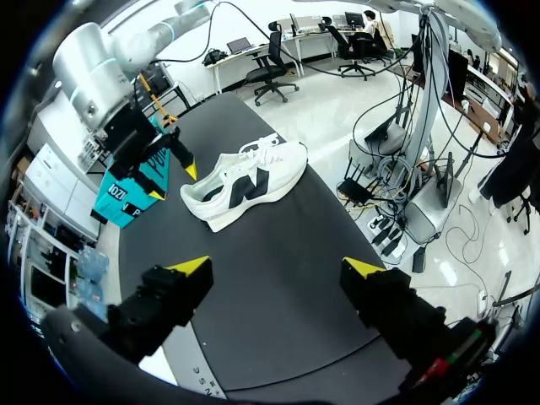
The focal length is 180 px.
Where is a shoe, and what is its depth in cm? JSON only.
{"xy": [251, 177], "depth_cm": 34.8}
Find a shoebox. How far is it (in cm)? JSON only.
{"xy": [121, 202], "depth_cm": 42.8}
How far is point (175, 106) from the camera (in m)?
2.63
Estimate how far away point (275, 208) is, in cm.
38.0
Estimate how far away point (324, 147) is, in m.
1.50
